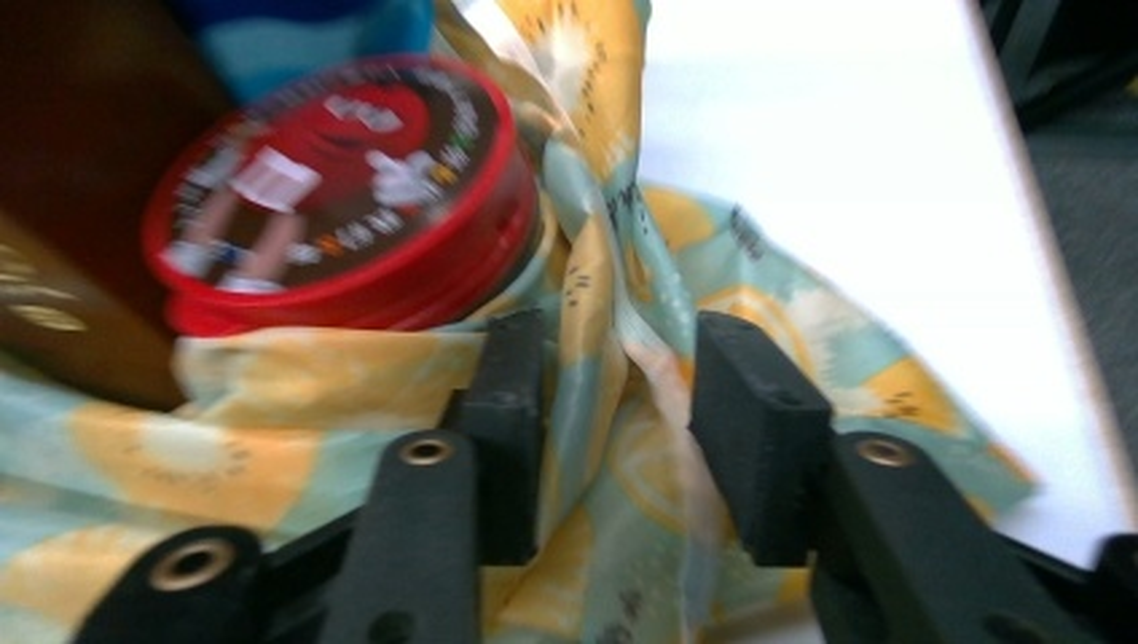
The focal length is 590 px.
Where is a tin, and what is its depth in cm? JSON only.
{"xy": [339, 189], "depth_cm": 9.4}
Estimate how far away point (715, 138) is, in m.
0.208
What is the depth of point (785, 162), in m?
0.196
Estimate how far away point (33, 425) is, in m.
0.083
